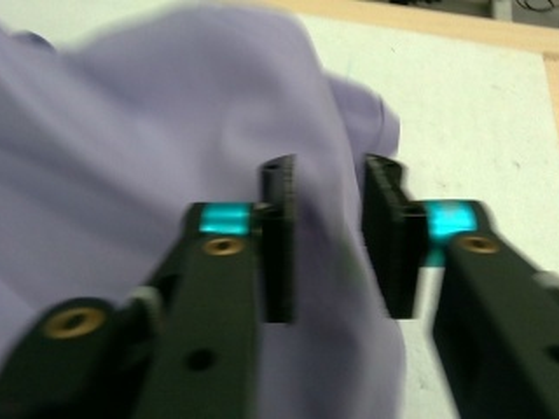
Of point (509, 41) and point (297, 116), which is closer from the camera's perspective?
point (297, 116)

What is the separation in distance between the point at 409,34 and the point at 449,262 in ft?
0.800

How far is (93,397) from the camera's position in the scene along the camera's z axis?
51mm

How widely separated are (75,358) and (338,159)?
0.413ft

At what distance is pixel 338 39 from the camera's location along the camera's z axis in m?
0.263

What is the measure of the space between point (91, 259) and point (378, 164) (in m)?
0.123

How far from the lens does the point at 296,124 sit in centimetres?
17.1

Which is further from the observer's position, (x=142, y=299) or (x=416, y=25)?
(x=416, y=25)

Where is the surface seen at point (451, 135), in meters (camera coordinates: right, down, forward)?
(0.096, -0.041, 0.206)

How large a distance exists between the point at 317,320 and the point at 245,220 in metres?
0.055

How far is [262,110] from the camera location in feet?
0.588

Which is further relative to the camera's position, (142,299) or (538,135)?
(538,135)

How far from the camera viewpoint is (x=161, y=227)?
0.540 ft

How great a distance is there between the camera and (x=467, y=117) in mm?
214

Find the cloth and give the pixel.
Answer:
(103, 131)

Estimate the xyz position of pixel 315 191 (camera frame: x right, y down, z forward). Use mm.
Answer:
(14, -7, 146)

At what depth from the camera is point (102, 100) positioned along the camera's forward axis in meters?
0.197

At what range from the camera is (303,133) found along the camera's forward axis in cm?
16.8
